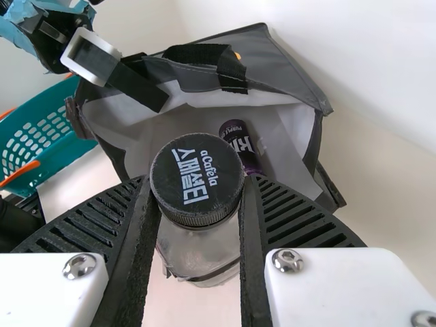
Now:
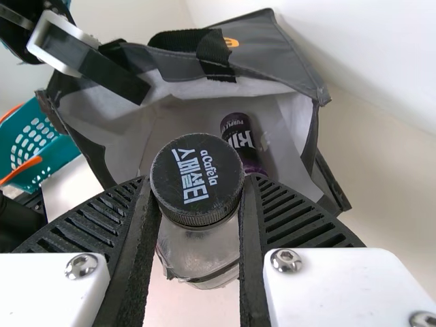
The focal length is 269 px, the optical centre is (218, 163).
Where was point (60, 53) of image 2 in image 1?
[91, 65]
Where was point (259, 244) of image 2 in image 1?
on the gripper
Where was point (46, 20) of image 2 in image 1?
[79, 35]
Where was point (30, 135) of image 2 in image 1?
[21, 139]
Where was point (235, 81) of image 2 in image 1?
[247, 93]
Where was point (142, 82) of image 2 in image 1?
[161, 92]
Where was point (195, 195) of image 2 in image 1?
moved
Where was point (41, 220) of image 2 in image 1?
[39, 223]
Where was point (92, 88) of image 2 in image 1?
[112, 96]
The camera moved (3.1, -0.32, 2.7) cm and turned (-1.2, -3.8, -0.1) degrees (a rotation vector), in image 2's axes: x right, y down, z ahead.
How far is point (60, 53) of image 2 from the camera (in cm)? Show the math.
In image 1: (91, 65)
Lens distortion: small
Corrected for the turn = (91, 65) rotated by (1.2, 3.8, 0.1) degrees = (111, 61)
Parallax in x = 111 − 60 = 51 px
Pixels from centre = 111 − 218 = -107 px
Depth = (focal length × move right − pixels from centre × move ahead) ÷ parallax = (269 × 3.1 − (-107) × 2.7) ÷ 51 = (833.9 − (-288.9)) ÷ 51 = 1122.8 ÷ 51 = 22.0 cm
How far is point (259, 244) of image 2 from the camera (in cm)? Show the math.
In image 1: it moves with the camera, so can't triangulate
Depth by eye ≈ 7.7 cm
